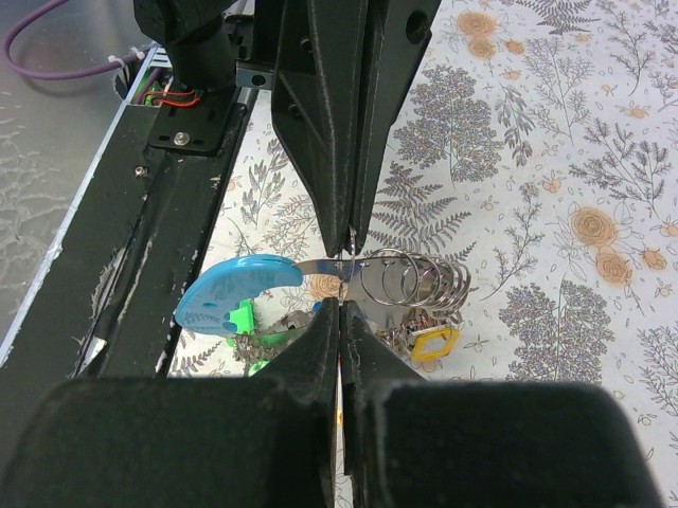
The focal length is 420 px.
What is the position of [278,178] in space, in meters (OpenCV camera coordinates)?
(-0.061, -0.075, 0.389)

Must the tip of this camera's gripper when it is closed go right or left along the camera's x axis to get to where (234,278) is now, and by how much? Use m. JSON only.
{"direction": "left", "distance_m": 0.042}

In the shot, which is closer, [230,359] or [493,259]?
[230,359]

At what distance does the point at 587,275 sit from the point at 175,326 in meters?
0.34

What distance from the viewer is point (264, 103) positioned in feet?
1.40

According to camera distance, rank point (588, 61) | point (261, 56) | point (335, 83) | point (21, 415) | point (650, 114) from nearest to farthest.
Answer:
point (335, 83) < point (261, 56) < point (21, 415) < point (650, 114) < point (588, 61)

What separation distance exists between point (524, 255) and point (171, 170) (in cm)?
33.1

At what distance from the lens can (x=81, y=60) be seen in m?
0.45

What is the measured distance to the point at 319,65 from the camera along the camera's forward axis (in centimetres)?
13.3

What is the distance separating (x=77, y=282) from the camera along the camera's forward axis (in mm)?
340

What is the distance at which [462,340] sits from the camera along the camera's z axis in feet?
1.06

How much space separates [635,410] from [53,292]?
462mm

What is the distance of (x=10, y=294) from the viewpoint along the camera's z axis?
337 millimetres

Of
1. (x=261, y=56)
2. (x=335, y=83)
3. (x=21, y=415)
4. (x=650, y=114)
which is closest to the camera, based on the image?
(x=335, y=83)

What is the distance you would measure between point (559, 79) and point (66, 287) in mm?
521

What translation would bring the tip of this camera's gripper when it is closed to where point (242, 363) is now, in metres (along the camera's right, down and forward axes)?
(-0.076, 0.062, 0.168)

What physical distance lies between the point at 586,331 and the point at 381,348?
29.5 centimetres

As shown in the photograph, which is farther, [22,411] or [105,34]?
[105,34]

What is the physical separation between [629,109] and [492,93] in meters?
0.14

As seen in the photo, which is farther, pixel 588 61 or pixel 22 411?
pixel 588 61

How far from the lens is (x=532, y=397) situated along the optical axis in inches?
1.32

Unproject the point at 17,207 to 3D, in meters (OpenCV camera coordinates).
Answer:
(-0.295, -0.046, 0.371)

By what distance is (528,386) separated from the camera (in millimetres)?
34

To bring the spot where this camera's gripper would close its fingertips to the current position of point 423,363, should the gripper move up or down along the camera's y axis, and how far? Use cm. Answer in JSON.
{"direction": "down", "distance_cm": 6.2}

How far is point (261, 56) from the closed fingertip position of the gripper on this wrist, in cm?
12.0

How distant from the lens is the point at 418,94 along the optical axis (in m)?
0.43

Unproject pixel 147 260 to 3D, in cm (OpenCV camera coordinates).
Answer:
(-16.6, 0.2, 35.2)
